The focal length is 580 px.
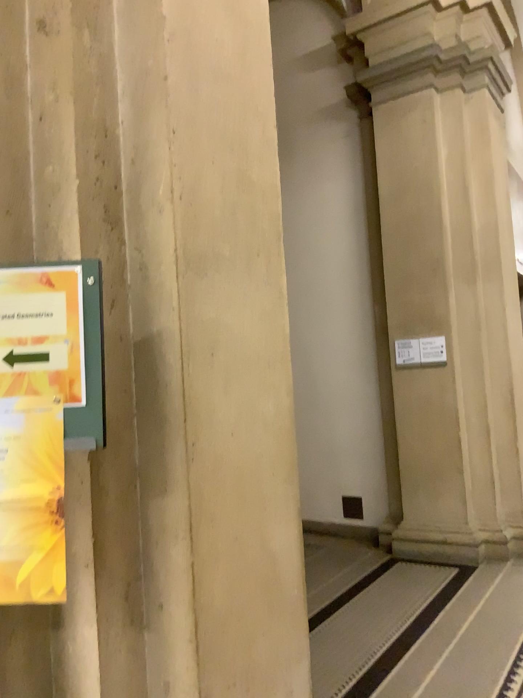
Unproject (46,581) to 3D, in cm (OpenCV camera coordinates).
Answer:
(-44, 48, 118)

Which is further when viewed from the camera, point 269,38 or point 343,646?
point 343,646

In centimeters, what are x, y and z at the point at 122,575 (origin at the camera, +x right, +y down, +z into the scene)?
(-36, 59, 150)

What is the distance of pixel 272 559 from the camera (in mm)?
1754

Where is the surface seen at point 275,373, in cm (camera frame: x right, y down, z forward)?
(4, 8, 185)

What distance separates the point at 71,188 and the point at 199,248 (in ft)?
1.18

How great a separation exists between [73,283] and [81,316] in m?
0.07

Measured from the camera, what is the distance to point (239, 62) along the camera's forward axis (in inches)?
72.6

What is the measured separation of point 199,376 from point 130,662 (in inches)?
29.6

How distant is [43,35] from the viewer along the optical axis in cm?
156

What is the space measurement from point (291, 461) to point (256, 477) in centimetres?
19

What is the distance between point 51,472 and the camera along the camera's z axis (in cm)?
121

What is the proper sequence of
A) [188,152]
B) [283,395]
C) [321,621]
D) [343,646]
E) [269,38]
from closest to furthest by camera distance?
[188,152] → [283,395] → [269,38] → [343,646] → [321,621]

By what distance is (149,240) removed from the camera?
1534 mm

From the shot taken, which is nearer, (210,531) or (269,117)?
(210,531)

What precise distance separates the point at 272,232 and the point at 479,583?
3324 millimetres

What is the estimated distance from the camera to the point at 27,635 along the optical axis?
146 centimetres

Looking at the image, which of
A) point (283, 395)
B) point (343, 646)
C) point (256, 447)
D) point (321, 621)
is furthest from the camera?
point (321, 621)

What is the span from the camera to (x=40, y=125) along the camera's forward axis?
157 cm

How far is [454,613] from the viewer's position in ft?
11.9

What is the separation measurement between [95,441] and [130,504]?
0.37m

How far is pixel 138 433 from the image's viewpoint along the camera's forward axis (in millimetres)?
1552
